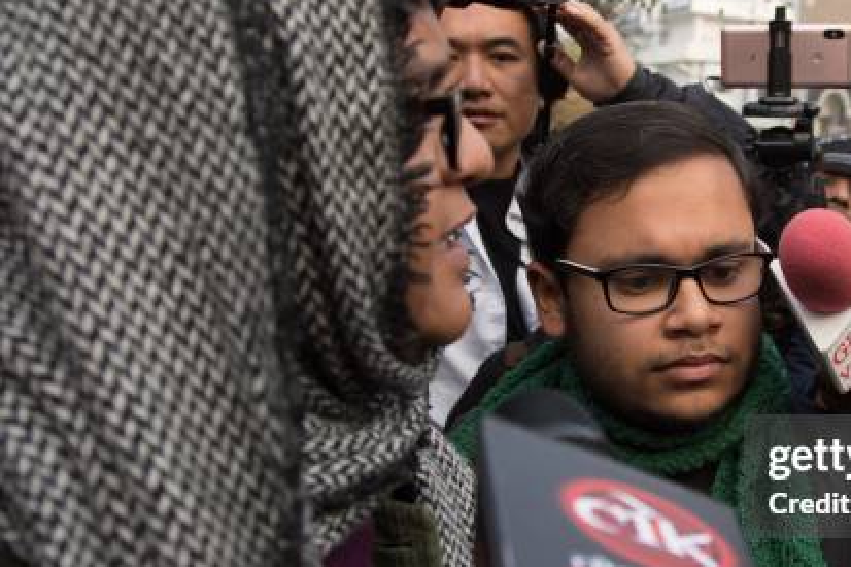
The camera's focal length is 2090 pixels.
- how big is the black eyeglasses at (666, 281) lengthwise
- approx. 0.5 ft
